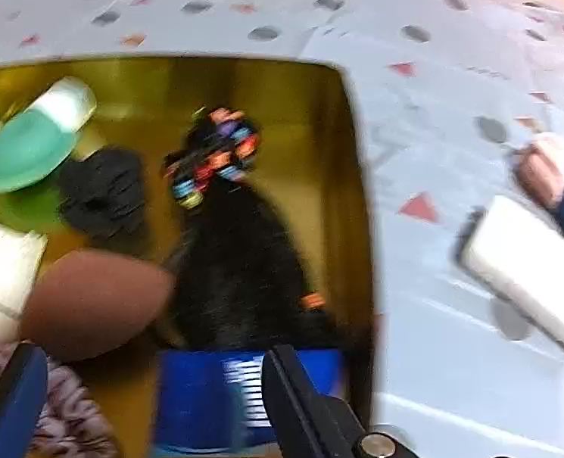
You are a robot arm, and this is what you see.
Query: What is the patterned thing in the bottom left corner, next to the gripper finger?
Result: A bunched-up fabric scrunchie
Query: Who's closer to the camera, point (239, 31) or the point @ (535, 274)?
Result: the point @ (535, 274)
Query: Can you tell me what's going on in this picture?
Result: A gripper is held over a shiny gold tray filled with assorted items, including a brown teardrop-shaped object, something black and a blue packet, on a pale surface patterned with grey dots and reddish triangles.
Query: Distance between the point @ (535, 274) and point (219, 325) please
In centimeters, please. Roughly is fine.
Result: approx. 18cm
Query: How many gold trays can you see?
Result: There is one gold tray.
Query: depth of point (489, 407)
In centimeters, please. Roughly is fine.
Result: approx. 20cm
